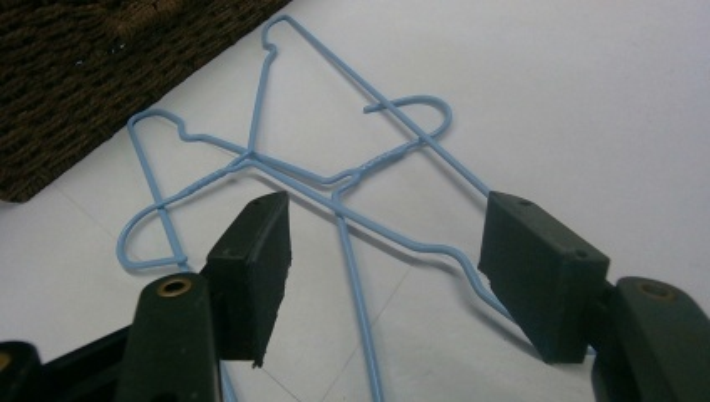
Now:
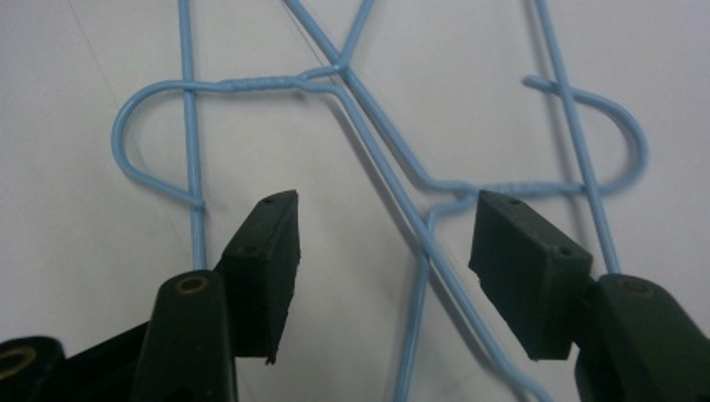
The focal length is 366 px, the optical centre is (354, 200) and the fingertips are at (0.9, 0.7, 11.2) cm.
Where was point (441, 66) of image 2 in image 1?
[312, 127]
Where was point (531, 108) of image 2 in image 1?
[375, 121]
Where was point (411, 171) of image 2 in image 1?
[315, 183]
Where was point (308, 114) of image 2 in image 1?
[241, 187]
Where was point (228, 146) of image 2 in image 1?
[195, 225]
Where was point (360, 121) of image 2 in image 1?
[274, 172]
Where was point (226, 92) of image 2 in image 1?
[185, 197]
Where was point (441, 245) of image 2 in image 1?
[349, 208]
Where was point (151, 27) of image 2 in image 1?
[129, 189]
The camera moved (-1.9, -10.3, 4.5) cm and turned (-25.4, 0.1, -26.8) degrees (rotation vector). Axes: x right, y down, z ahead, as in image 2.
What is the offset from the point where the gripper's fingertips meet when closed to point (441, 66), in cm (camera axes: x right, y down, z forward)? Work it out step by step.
Same point in image 1: (312, 127)
Lens distortion: small
Corrected for the turn = (312, 127) rotated by (25.4, -0.1, 26.8) degrees = (391, -81)
Parallax in y = -81 - 66 = -147 px
Pixels from centre = -81 - 200 = -281 px
Depth = (focal length × move down - pixels from centre × move ahead) / parallax = (366 × (-10.3) - (-281) × 4.5) / (-147) = (-3769.8 - (-1264.5)) / (-147) = -2505.3 / (-147) = 17.0 cm
Right of the camera = (x - centre x) × depth / focal length = (441 - 354) × 17.0 / 366 = 4.0 cm
Down from the camera = (y - centre y) × depth / focal length = (66 - 200) × 17.0 / 366 = -6.2 cm
Offset = (right, down, depth) - fingertips = (4.0, -6.2, 17.0) - (0.9, 0.7, 11.2) = (3.1, -6.9, 5.8) cm
Would closing now pinch that exact spot? no
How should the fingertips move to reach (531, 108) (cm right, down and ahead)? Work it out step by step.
Same point in image 1: (375, 121)
Lens distortion: small
Corrected for the turn = (375, 121) rotated by (25.4, -0.1, 26.8) degrees = (463, -50)
Parallax in y = -50 - 108 = -158 px
Pixels from centre = -50 - 200 = -250 px
Depth = (focal length × move down - pixels from centre × move ahead) / parallax = (366 × (-10.3) - (-250) × 4.5) / (-158) = (-3769.8 - (-1125)) / (-158) = -2644.8 / (-158) = 16.7 cm
Right of the camera = (x - centre x) × depth / focal length = (531 - 354) × 16.7 / 366 = 8.1 cm
Down from the camera = (y - centre y) × depth / focal length = (108 - 200) × 16.7 / 366 = -4.2 cm
Offset = (right, down, depth) - fingertips = (8.1, -4.2, 16.7) - (0.9, 0.7, 11.2) = (7.2, -4.9, 5.5) cm
Would closing now pinch that exact spot? no
